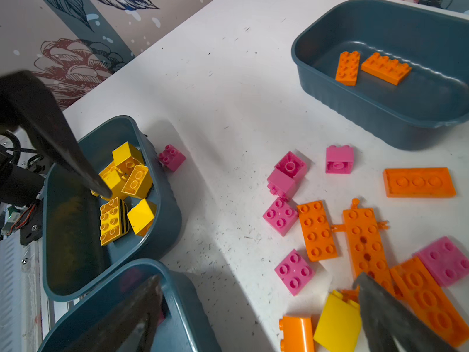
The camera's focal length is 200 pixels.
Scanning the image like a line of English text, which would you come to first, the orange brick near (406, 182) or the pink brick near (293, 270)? the pink brick
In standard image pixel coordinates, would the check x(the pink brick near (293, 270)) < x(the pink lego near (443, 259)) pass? yes
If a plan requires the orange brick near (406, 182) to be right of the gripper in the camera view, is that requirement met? yes
